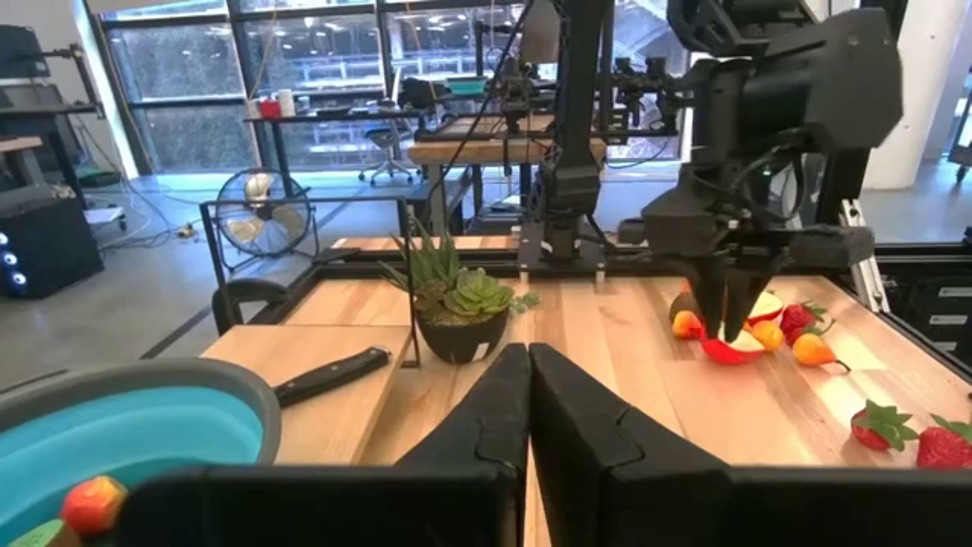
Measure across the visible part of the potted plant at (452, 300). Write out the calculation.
Actual size: about 9.3 cm
Opposite edges: (425, 340), (475, 269)
Size in pixels = sqrt((475 - 425)^2 + (340 - 269)^2) = 87 px
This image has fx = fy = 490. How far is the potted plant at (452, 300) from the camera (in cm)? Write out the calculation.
Depth = focal length * actual size / size in pixels = 490 * 9.3 / 87 = 52.4 cm
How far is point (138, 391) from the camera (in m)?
0.30
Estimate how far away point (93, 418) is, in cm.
29.4
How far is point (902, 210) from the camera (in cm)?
324.0
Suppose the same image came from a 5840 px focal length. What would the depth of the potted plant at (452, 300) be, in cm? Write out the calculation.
Depth = focal length * actual size / size in pixels = 5840 * 9.3 / 87 = 624.3 cm
